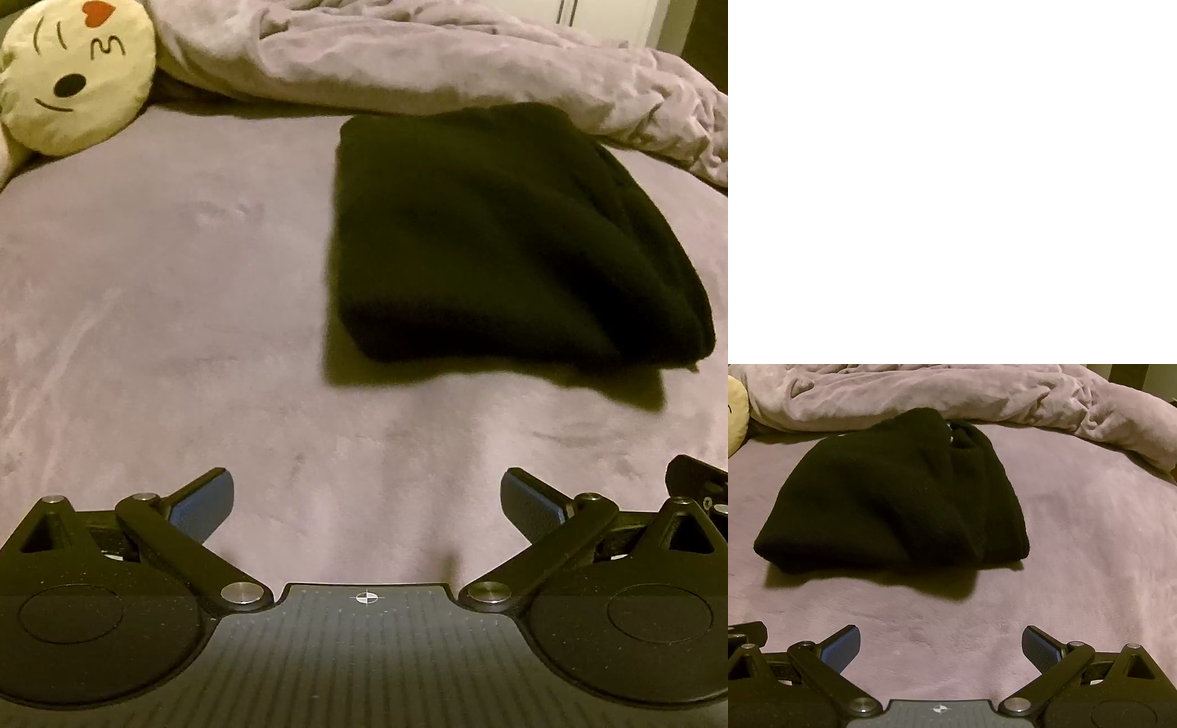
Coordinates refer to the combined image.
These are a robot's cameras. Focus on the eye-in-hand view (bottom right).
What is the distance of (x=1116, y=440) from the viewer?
0.534 metres

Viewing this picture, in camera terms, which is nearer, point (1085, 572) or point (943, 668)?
point (943, 668)

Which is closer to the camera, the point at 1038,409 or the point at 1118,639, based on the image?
the point at 1118,639

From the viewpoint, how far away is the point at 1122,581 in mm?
279

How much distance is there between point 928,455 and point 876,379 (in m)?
0.374

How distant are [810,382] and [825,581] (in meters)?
0.576

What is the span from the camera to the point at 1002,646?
0.227 meters

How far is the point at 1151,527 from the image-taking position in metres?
0.364

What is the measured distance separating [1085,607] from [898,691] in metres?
0.211

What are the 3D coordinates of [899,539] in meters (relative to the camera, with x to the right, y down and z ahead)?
(-0.053, -0.006, 0.260)

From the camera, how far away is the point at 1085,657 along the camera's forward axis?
7.6 cm

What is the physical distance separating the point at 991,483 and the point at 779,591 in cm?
27.9

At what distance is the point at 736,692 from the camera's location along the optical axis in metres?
0.042

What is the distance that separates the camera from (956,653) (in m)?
0.221

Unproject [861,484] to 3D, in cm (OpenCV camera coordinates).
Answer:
(-10.0, -6.9, 27.2)

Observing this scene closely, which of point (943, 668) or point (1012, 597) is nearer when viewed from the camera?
point (943, 668)

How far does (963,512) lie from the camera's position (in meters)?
0.258
